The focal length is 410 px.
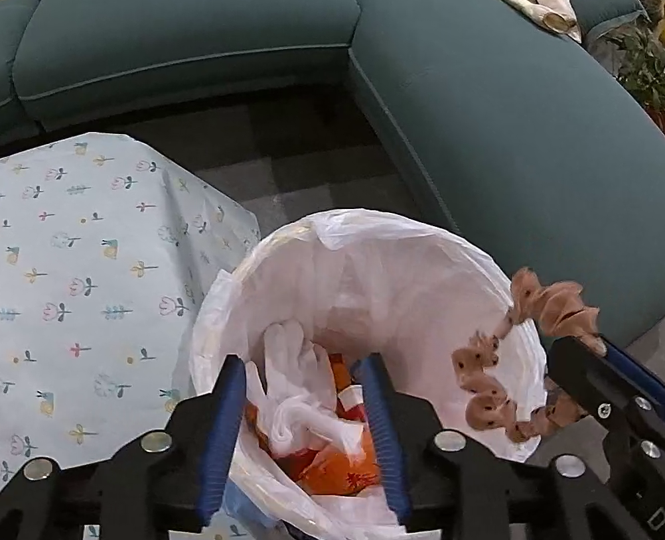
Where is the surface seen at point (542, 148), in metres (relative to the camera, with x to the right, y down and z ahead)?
(0.323, -0.180, 0.545)

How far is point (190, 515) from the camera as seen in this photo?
2.53 inches

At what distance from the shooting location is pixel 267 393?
0.402 m

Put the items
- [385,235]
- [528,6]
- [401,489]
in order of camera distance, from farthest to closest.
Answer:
[528,6] → [385,235] → [401,489]

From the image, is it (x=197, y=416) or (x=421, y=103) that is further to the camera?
(x=421, y=103)

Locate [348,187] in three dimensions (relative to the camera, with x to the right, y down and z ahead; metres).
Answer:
(0.038, -0.197, 0.964)

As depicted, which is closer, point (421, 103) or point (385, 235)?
point (385, 235)

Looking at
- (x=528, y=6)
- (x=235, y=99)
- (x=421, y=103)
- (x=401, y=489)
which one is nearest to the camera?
(x=401, y=489)

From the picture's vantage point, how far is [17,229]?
0.284 m

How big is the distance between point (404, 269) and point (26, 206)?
1.167 ft

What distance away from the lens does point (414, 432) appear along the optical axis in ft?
0.277

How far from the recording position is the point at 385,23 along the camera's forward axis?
68.4cm

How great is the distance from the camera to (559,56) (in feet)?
2.343

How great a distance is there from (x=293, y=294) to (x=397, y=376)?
17.9 centimetres

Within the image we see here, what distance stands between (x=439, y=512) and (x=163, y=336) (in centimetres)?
24.7

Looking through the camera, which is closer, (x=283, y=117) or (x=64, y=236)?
(x=64, y=236)

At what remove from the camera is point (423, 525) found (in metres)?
0.068

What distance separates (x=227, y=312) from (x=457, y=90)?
52.2 centimetres

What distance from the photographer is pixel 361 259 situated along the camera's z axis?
0.349 m

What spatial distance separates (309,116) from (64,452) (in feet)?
3.335

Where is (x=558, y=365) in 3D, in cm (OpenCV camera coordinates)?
(8.6, 3.6, 13.6)

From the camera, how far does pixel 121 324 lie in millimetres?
267

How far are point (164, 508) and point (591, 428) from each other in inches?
40.58
